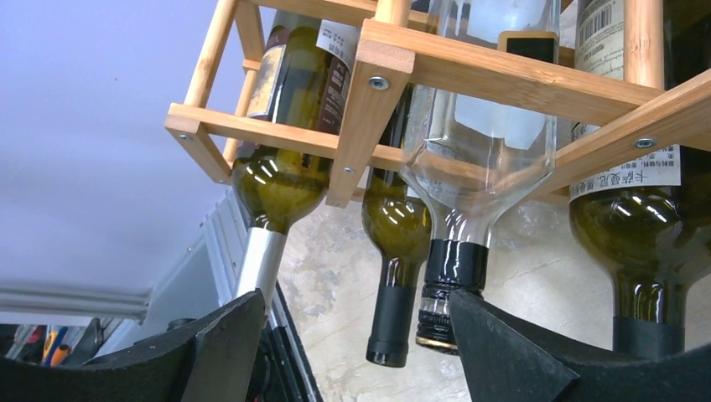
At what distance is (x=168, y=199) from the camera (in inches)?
22.42

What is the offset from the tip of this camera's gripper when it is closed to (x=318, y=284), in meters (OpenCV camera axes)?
(-0.050, 0.058, 0.290)

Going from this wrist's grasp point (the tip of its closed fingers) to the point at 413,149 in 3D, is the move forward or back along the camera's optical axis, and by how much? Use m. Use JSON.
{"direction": "forward", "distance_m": 0.036}

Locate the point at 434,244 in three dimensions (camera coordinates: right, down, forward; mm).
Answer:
(36, 19, 180)

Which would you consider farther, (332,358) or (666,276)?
(332,358)

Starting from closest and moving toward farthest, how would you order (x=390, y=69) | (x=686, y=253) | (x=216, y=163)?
(x=390, y=69) → (x=686, y=253) → (x=216, y=163)

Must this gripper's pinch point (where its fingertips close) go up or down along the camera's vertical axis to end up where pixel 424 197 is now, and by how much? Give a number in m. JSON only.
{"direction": "up", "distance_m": 0.040}

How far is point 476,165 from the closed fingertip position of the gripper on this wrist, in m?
0.081

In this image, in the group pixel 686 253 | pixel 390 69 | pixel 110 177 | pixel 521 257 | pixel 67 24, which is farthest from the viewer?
pixel 110 177

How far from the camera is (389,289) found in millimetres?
265

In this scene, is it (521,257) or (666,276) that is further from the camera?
(521,257)

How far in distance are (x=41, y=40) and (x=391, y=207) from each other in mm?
410

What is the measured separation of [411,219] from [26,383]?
0.228m

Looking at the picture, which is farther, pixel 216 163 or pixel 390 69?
pixel 216 163

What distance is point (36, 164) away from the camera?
45.2 cm

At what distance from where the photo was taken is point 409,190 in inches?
9.97

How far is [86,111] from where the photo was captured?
0.437m

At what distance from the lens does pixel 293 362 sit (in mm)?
421

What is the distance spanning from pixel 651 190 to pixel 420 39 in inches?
5.29

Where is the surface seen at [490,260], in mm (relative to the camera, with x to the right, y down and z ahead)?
(113, 49, 319)

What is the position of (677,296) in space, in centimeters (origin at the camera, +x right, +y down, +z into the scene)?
(15.0, 4.3, 17.1)

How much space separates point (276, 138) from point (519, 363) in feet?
0.611

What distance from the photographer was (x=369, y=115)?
0.157m

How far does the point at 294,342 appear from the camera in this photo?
16.99 inches

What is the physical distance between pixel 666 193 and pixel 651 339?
0.226 feet

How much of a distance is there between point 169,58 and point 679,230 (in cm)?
50.3

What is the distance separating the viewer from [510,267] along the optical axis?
307mm
